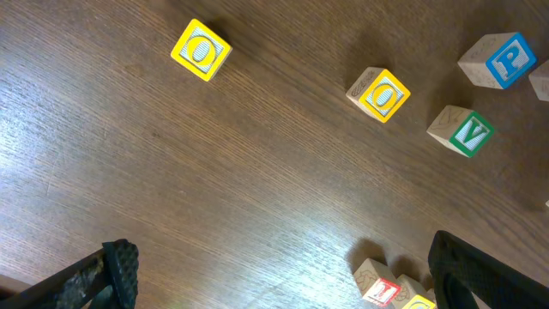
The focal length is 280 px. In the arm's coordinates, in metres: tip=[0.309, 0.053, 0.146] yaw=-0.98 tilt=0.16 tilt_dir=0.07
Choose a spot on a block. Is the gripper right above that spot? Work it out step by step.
Block: pixel (378, 93)
Spot straight below the gripper: (259, 137)
Gap right in the picture: about 0.090 m
Gap up in the picture: about 0.042 m
Picture right, in the arm's axes = (cos(yaw), sin(yaw)) = (cos(-0.98), sin(-0.98)) = (0.557, -0.830)
Picture up, in the arm's axes = (-sin(yaw), cos(yaw)) = (0.830, 0.557)
Move = gap right * picture right + gap up * picture up = 0.090 * (0.557, -0.830) + 0.042 * (0.830, 0.557) = (0.085, -0.051) m
Goal = tip + move = (0.309, 0.053) + (0.085, -0.051) = (0.394, 0.002) m
Length of the move = sqrt(0.085^2 + (-0.051)^2) = 0.099 m
Lined up (within 0.02 m)? 0.099 >= 0.02, so no
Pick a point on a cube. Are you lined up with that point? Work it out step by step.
Cube: pixel (498, 59)
Spot straight below the gripper: (259, 137)
Gap right in the picture: about 0.182 m
Gap up in the picture: about 0.068 m
Picture right, in the arm's axes = (cos(yaw), sin(yaw)) = (cos(-0.98), sin(-0.98)) = (0.557, -0.830)
Picture up, in the arm's axes = (-sin(yaw), cos(yaw)) = (0.830, 0.557)
Move = gap right * picture right + gap up * picture up = 0.182 * (0.557, -0.830) + 0.068 * (0.830, 0.557) = (0.158, -0.113) m
Goal = tip + move = (0.309, 0.053) + (0.158, -0.113) = (0.467, -0.060) m
Length of the move = sqrt(0.158^2 + (-0.113)^2) = 0.194 m
Lined up (within 0.02 m)? 0.194 >= 0.02, so no
